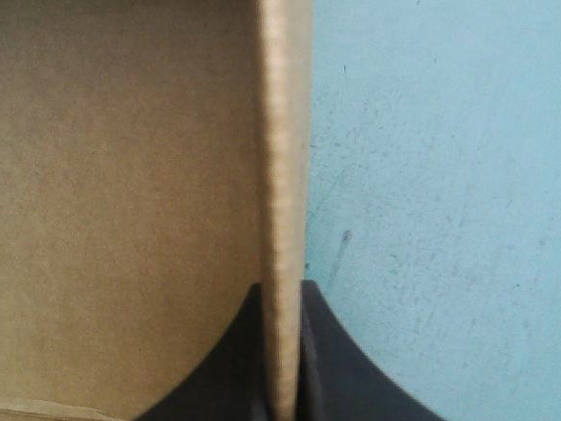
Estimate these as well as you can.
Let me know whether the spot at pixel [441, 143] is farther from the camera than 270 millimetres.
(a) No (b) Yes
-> (b) Yes
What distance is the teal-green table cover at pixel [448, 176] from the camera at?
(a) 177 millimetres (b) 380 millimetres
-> (b) 380 millimetres
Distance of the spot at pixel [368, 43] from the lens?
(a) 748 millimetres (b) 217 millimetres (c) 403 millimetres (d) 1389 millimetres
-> (c) 403 millimetres
